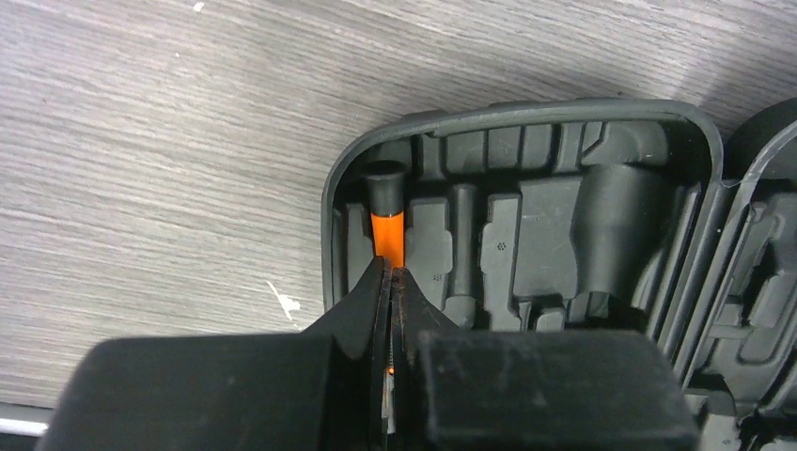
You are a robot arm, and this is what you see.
Suppose the case seen at (593, 221) and a cup placed at the exact middle of the image trade positions. Which way does the cup travel, left or right?
A. left
B. right
-> B
To slide the case seen at (593, 221) to the horizontal centre of the photo, which way should it move, left or right?
A. left
B. right
-> A
